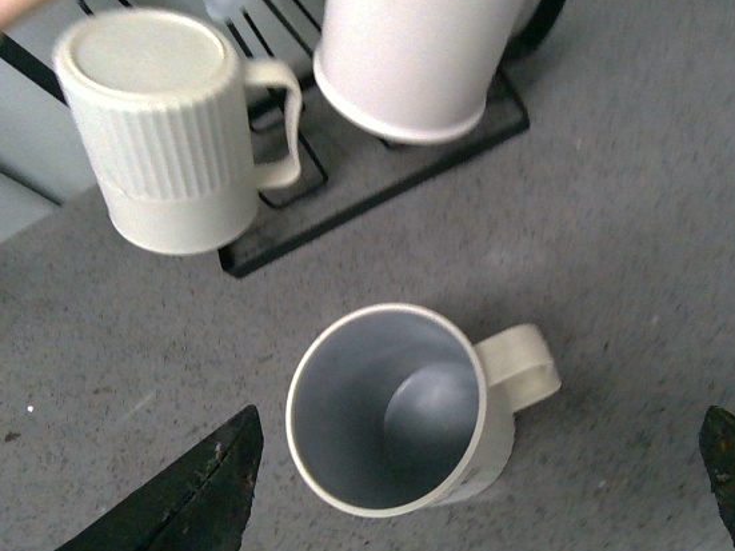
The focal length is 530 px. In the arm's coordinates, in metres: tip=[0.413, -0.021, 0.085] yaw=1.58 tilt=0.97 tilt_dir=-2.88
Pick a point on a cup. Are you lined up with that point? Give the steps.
Cup: pixel (155, 83)
Going straight down, the gripper lands at: (571, 483)
Error right in the image ≈ -0.147 m
Error up in the image ≈ 0.157 m
Image right, in the arm's axes = (cos(yaw), sin(yaw)) = (cos(1.58), sin(1.58)) = (-0.009, 1.000)
Image up, in the arm's axes = (-sin(yaw), cos(yaw)) = (-1.000, -0.009)
Move = error right × image right + error up × image up = -0.147 × (-0.009, 1.000) + 0.157 × (-1.000, -0.009) = (-0.156, -0.148) m
Goal = tip + move = (0.413, -0.021) + (-0.156, -0.148) = (0.257, -0.169) m
Distance to move = √((-0.156)² + (-0.148)²) = 0.215 m
Lined up (within 0.02 m)? 0.215 ≥ 0.02, so no
